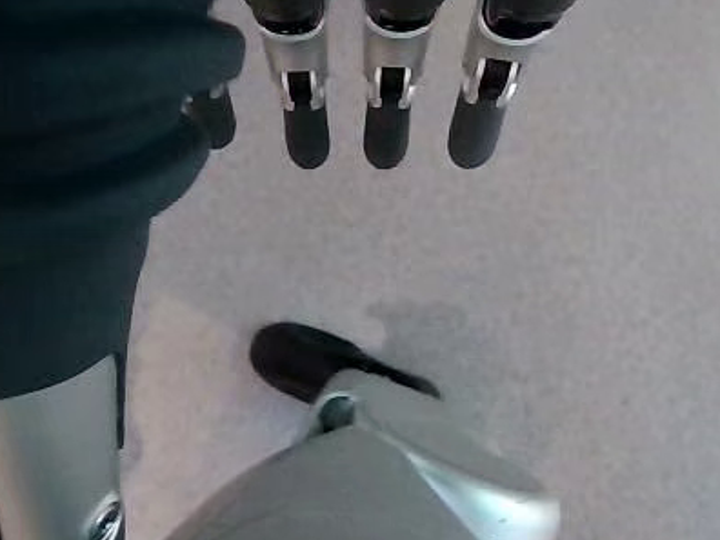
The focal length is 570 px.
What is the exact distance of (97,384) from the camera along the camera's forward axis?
0.089 metres

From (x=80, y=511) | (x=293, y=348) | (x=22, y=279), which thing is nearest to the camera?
(x=22, y=279)

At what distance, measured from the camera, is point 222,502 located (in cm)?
15.7

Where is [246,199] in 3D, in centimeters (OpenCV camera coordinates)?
(-12.3, -7.7, 62.1)

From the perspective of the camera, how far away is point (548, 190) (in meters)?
0.622

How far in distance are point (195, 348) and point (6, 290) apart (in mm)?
547

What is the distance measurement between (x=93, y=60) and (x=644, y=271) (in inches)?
25.08

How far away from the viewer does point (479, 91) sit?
169 mm

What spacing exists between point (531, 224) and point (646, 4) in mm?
273

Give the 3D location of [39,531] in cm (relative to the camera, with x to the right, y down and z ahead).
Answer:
(-5.8, 4.8, 10.0)

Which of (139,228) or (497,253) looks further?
(497,253)

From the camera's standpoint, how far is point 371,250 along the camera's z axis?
2.016 feet

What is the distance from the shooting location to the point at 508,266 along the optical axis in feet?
2.005

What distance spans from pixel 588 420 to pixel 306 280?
319 millimetres

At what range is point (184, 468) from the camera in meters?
0.574

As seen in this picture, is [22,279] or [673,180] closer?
[22,279]

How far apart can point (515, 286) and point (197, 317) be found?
336 mm

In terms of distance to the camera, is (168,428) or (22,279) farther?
(168,428)

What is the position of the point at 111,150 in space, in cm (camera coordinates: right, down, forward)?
(-2.9, -1.4, 6.6)

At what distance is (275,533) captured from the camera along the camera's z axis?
0.138 m

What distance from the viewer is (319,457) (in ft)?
0.682

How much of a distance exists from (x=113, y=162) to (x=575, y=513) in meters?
0.621

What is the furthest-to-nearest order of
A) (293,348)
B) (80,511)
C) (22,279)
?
1. (293,348)
2. (80,511)
3. (22,279)
